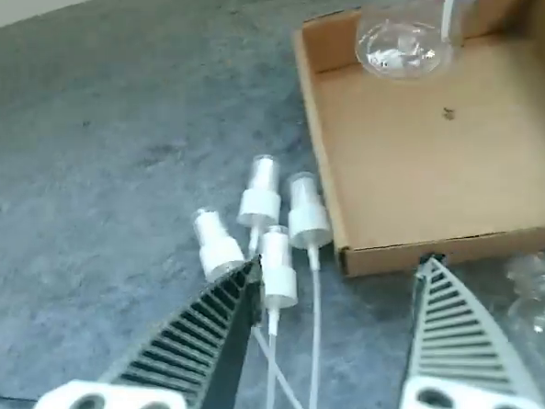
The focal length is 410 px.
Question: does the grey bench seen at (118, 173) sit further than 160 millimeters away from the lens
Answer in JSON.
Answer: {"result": true}

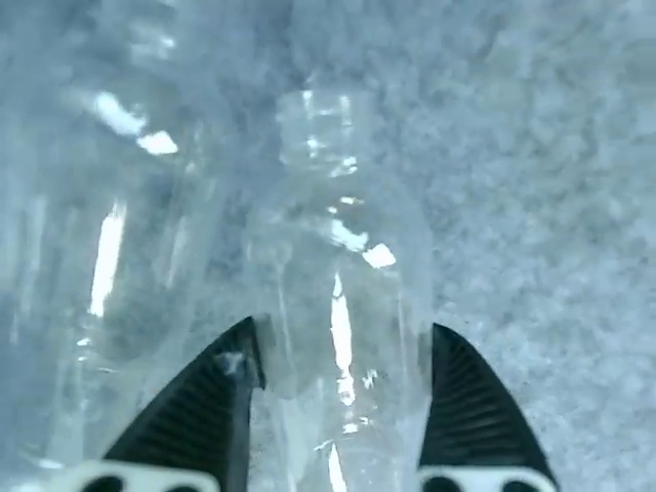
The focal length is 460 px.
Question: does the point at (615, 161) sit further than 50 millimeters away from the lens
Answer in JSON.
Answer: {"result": true}

